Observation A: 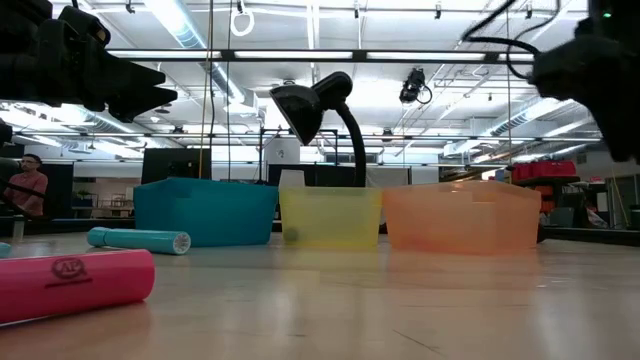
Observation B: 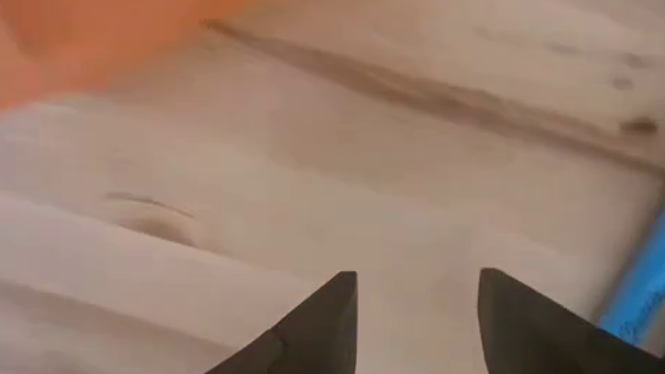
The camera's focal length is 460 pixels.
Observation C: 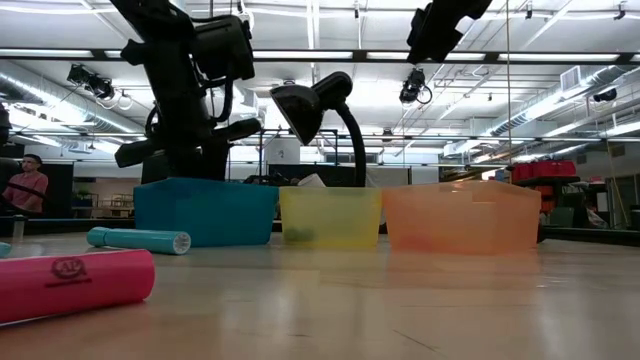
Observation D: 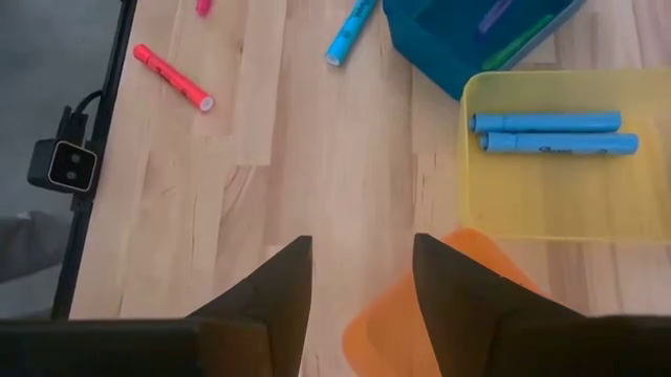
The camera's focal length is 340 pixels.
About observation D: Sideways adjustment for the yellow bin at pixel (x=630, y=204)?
Right: 0.239 m
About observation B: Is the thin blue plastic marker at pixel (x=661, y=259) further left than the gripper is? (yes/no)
No
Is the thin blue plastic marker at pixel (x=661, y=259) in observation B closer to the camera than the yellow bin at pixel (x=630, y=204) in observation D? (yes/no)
Yes
